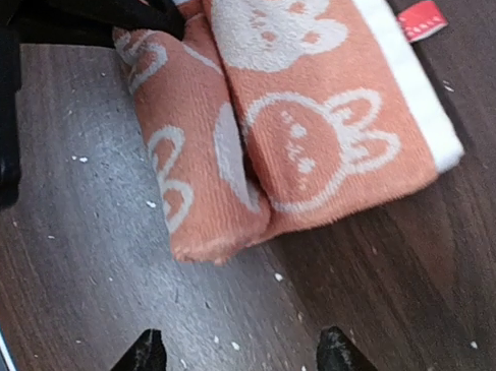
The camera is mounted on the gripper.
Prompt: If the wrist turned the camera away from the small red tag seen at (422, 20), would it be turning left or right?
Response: left

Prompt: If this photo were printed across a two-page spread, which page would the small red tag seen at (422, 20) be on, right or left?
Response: right

